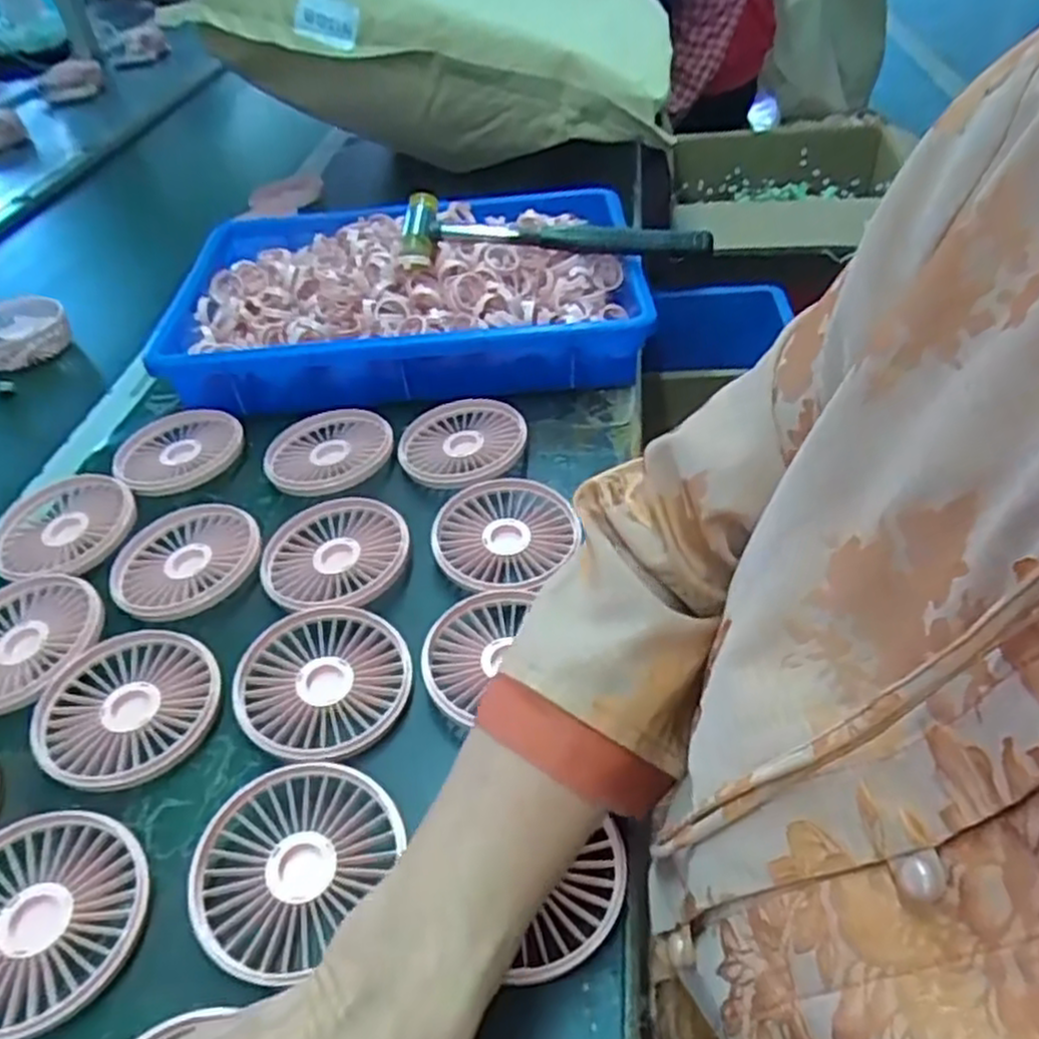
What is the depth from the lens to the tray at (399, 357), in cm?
64.1
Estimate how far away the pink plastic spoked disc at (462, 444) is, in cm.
53.9
